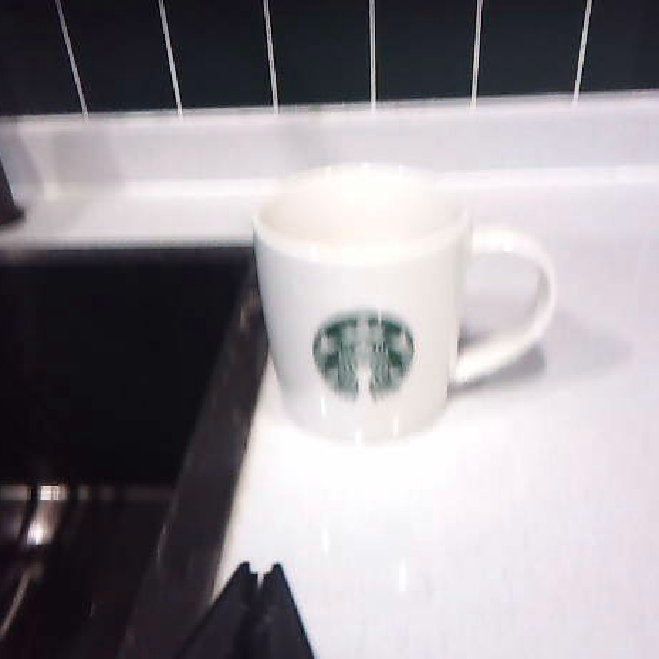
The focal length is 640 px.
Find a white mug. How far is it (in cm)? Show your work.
Pixel: (355, 361)
Edge pixels: (266, 317), (553, 269)
Apparent span = sqrt((553 - 266)**2 + (317 - 269)**2) = 291 px
Physical span ~ 11.8 cm
Depth = focal length * physical span / apparent span = 640 * 11.8 / 291 = 26.0 cm
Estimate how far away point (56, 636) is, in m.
0.415
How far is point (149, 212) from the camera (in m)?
0.499
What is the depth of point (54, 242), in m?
0.463
